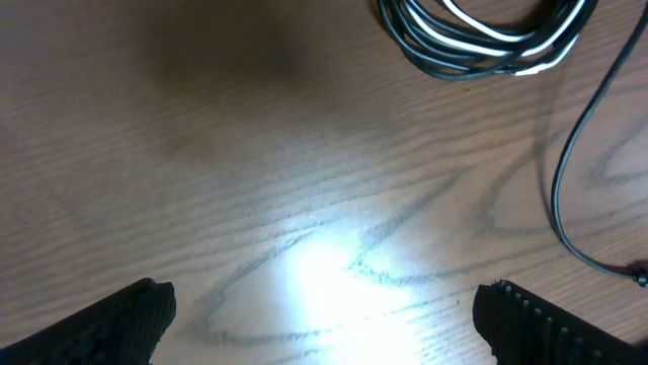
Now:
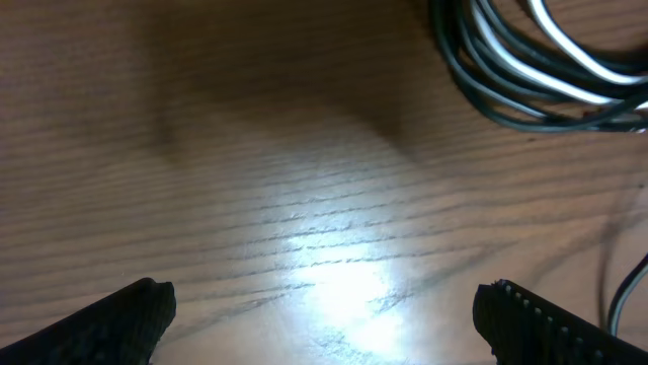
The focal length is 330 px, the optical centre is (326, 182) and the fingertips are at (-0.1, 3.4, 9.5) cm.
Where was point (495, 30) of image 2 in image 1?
[425, 19]
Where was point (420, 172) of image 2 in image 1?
[395, 123]
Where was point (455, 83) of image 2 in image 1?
[406, 57]
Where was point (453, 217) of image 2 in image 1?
[425, 153]
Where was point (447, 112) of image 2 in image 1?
[406, 78]
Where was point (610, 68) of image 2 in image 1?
[503, 33]
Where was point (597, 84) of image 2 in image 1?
[496, 44]
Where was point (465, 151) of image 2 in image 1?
[424, 104]
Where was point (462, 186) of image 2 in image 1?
[426, 129]
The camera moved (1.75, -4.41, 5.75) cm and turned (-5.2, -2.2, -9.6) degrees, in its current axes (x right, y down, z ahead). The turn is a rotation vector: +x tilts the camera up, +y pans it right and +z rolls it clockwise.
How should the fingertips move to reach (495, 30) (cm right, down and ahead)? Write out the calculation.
In image 1: (425, 19)
Lens distortion: small
Corrected for the turn = (425, 19) rotated by (5.2, 2.2, 9.6) degrees = (474, -1)
Disparity in y = -1 - 30 = -31 px
Pixels from centre = -1 - 182 = -183 px
Depth = (focal length × move down - pixels from centre × move ahead) / disparity = (330 × (-4.41) - (-183) × 5.75) / (-31) = (-1455.3 - (-1052.25)) / (-31) = -403.05 / (-31) = 13.0 cm
Right of the camera ≈ 6.8 cm
Down from the camera ≈ -6.1 cm
Offset = (right, down, depth) - fingertips = (6.8, -6.1, 13.0) - (-0.1, 3.4, 9.5) = (6.9, -9.5, 3.5) cm
Between the fingers? no
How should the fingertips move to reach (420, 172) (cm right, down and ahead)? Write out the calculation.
In image 1: (395, 123)
Lens distortion: small
Corrected for the turn = (395, 123) rotated by (5.2, 2.2, 9.6) degrees = (421, 105)
Disparity in y = 105 - 172 = -67 px
Pixels from centre = 105 - 182 = -77 px
Depth = (focal length × move down - pixels from centre × move ahead) / disparity = (330 × (-4.41) - (-77) × 5.75) / (-67) = (-1455.3 - (-442.75)) / (-67) = -1012.55 / (-67) = 15.1 cm
Right of the camera = (x - centre x) × depth / focal length = (420 - 326) × 15.1 / 330 = 4.3 cm
Down from the camera = (y - centre y) × depth / focal length = (172 - 182) × 15.1 / 330 = -0.5 cm
Offset = (right, down, depth) - fingertips = (4.3, -0.5, 15.1) - (-0.1, 3.4, 9.5) = (4.4, -3.9, 5.6) cm
Between the fingers? no
